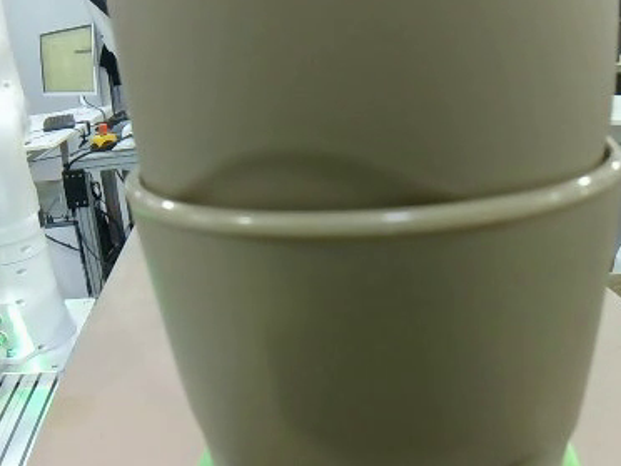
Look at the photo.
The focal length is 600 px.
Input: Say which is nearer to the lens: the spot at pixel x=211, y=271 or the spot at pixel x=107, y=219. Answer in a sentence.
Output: Between the spot at pixel x=211, y=271 and the spot at pixel x=107, y=219, the one closer to the camera is the spot at pixel x=211, y=271.
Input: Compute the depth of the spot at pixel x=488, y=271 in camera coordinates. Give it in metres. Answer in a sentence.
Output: The depth of the spot at pixel x=488, y=271 is 0.060 metres.
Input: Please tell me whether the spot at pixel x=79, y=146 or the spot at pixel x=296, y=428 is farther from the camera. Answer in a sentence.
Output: For the spot at pixel x=79, y=146 versus the spot at pixel x=296, y=428, the deeper object is the spot at pixel x=79, y=146.
